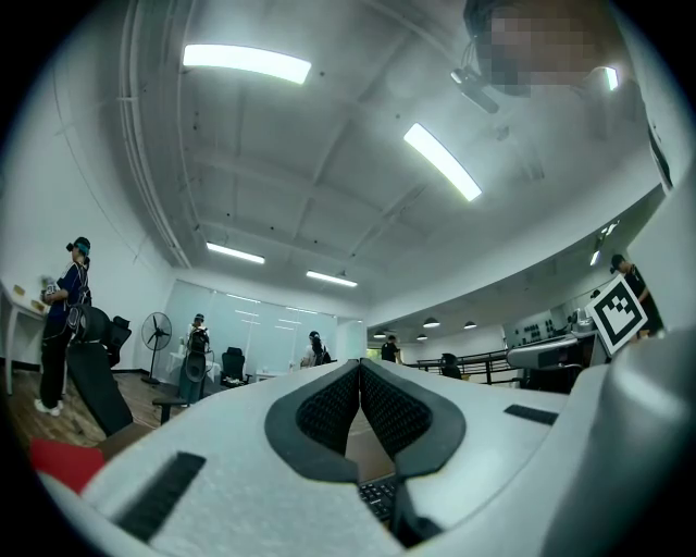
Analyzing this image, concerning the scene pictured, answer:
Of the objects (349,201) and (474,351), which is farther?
(474,351)

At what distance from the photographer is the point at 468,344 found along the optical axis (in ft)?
20.459

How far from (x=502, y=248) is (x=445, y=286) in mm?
1318

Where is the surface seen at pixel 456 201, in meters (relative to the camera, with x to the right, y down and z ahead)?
(2.015, -1.523, 2.740)

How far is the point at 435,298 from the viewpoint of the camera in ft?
10.694

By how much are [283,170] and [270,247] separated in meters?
2.106

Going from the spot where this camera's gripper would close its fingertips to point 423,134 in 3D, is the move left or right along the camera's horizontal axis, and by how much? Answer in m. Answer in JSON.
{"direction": "right", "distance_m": 0.623}

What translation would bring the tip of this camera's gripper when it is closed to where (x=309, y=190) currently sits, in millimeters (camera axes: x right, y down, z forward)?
(-750, -1554, 2429)

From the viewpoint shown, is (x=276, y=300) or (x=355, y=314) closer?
(x=276, y=300)

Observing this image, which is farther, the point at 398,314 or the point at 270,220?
the point at 398,314

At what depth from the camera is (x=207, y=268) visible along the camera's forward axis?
341.2 centimetres

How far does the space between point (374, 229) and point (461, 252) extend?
1896 mm

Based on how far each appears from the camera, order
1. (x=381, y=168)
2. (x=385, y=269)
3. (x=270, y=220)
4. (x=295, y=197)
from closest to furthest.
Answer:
(x=381, y=168) < (x=295, y=197) < (x=270, y=220) < (x=385, y=269)

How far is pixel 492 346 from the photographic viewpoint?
5.568 meters

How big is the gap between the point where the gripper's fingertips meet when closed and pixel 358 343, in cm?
508.4

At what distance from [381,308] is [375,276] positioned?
105.4 centimetres

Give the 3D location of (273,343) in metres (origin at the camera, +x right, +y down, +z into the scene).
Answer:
(-1.916, 1.539, 3.584)

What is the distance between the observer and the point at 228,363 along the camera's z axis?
2760 mm

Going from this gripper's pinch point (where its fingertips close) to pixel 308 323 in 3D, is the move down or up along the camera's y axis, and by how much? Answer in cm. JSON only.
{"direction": "down", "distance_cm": 113.1}

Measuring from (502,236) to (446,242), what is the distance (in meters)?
1.183

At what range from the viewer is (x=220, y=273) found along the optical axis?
355.2 cm

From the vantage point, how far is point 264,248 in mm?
3970

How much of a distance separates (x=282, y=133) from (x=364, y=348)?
17.411 ft

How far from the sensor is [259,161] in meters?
2.172

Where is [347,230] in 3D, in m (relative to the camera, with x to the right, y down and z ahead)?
(-0.130, -1.114, 3.615)

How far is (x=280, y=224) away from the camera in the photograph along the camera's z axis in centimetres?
343.9

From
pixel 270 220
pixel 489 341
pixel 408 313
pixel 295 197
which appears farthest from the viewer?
pixel 489 341
